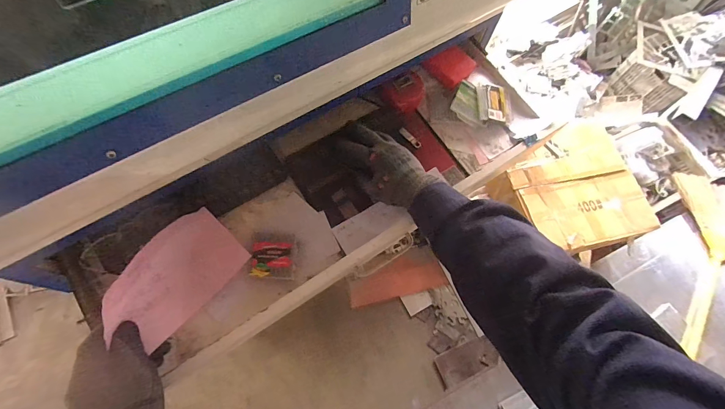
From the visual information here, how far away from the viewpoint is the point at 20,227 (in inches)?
12.68

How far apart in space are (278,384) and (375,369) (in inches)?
15.37

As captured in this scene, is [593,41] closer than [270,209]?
No

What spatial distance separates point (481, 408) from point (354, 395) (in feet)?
1.58

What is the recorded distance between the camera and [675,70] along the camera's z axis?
175.0 centimetres

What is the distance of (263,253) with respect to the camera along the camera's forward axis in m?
0.50

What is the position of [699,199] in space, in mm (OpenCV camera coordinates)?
(1494, -23, 1514)

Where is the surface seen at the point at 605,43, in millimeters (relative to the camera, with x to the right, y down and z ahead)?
(1443, -956, 2028)

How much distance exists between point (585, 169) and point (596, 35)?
129.1 centimetres

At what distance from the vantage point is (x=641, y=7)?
1.90 metres

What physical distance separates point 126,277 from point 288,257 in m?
0.20

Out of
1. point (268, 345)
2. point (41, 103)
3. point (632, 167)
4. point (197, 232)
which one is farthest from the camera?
point (632, 167)

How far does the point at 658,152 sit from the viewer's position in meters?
1.61

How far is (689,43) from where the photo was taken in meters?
1.74

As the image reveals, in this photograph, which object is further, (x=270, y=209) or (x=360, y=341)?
(x=360, y=341)

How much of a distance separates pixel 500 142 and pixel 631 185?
91.3 centimetres

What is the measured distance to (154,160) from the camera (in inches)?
13.62

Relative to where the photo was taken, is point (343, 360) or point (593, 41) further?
point (593, 41)

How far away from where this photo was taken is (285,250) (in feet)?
1.65

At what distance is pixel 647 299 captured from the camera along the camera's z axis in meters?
1.38

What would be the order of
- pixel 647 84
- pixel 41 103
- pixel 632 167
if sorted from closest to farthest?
pixel 41 103, pixel 632 167, pixel 647 84

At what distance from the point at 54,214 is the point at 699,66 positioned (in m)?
2.51

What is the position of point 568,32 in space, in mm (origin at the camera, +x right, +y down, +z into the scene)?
(1218, -1015, 2022)
